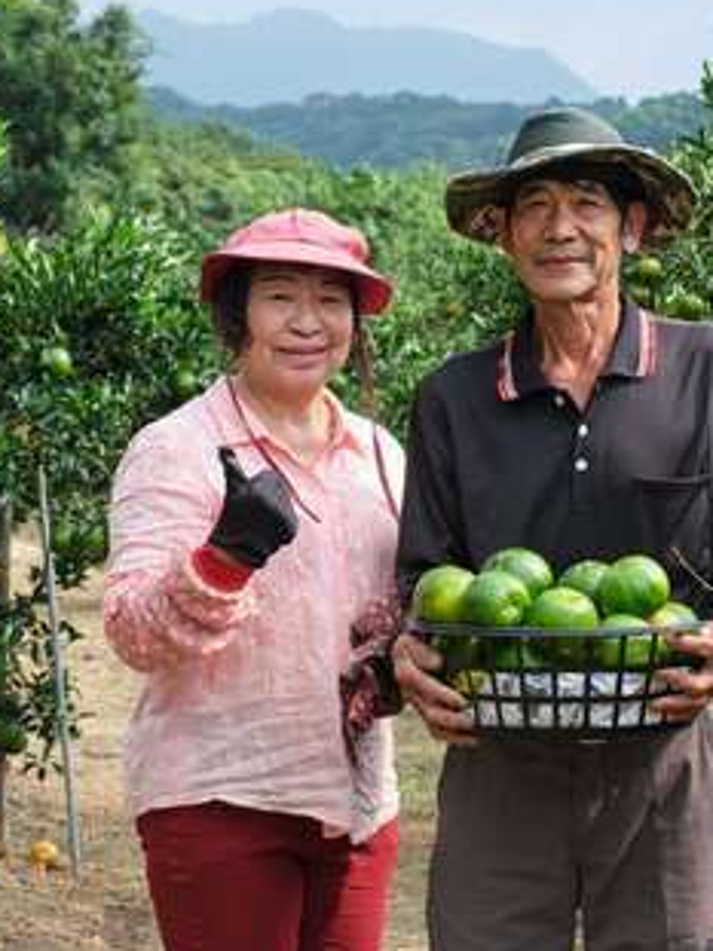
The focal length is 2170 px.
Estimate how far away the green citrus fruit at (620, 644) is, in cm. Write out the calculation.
Edges: (594, 654), (654, 654)
True span ≈ 8.2 cm
Apparent span = 654 - 594 = 60 px
Distance from the camera = focal length × true span / apparent span = 2170 × 8.2 / 60 = 296.6 cm
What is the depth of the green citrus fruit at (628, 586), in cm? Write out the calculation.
Edges: (596, 590), (671, 590)
True span ≈ 10.5 cm
Apparent span = 671 - 596 = 75 px
Distance from the camera = focal length × true span / apparent span = 2170 × 10.5 / 75 = 303.8 cm
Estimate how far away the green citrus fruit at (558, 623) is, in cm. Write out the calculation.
Edges: (562, 586), (562, 662)
True span ≈ 10.3 cm
Apparent span = 662 - 586 = 76 px
Distance from the camera = focal length × true span / apparent span = 2170 × 10.3 / 76 = 294.1 cm
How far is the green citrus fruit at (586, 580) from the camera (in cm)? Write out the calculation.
Edges: (564, 570), (600, 583)
True span ≈ 5.4 cm
Apparent span = √((600 - 564)² + (583 - 570)²) = 38 px
Distance from the camera = focal length × true span / apparent span = 2170 × 5.4 / 38 = 308.4 cm
